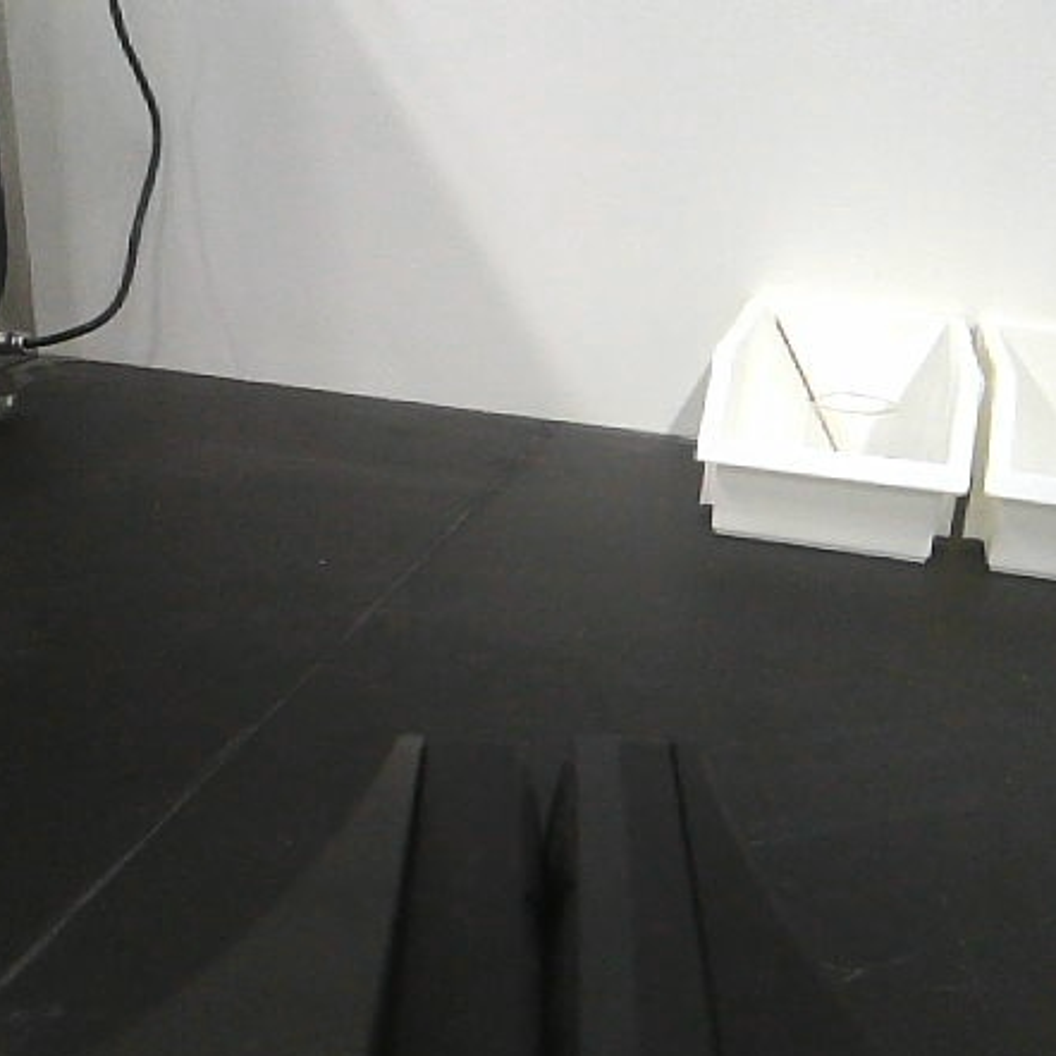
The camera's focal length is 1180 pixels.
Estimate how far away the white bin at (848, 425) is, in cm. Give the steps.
Real span: about 15.0 cm
Edge pixels: (705, 405), (970, 443)
Span in pixels = sqrt((970 - 705)^2 + (443 - 405)^2) = 268 px
Depth = focal length * real span / span in pixels = 1180 * 15.0 / 268 = 66.0 cm
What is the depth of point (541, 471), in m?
0.81
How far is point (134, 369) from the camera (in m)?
1.01
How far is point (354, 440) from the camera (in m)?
0.86
